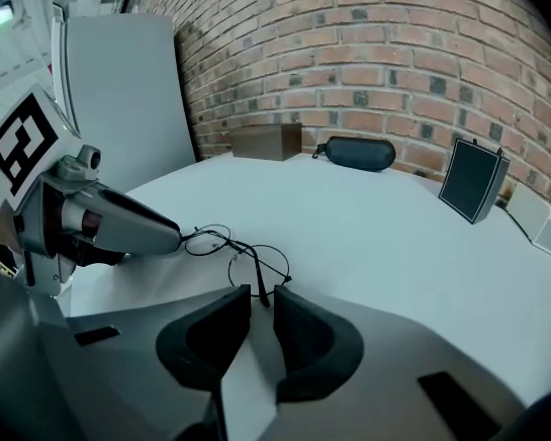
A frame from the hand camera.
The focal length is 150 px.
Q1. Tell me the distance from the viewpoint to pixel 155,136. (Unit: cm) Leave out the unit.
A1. 50.0

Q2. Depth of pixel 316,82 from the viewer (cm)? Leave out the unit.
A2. 32.4

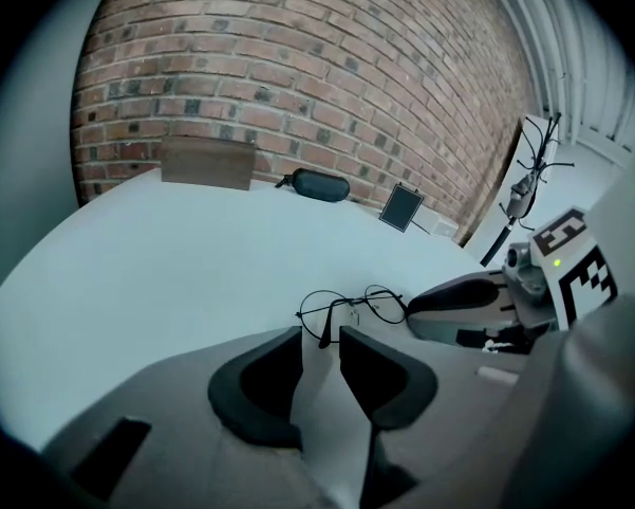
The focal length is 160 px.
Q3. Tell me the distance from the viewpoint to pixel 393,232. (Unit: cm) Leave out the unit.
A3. 40.6

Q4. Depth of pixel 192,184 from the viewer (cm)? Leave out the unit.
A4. 27.1

